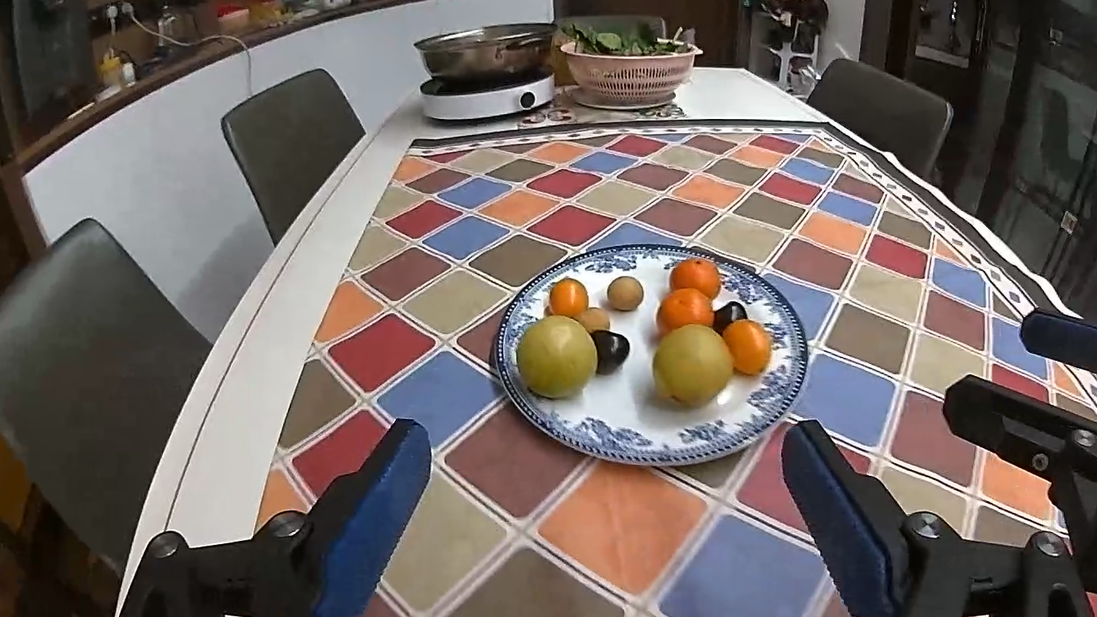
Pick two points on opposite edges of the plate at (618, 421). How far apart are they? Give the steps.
Actual size ≈ 21.5 cm
Edge pixels: (495, 342), (807, 367)
Apparent size = sqrt((807 - 495)^2 + (367 - 342)^2) = 313 px
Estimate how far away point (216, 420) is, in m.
0.277
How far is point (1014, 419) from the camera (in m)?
0.093
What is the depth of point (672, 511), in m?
0.243
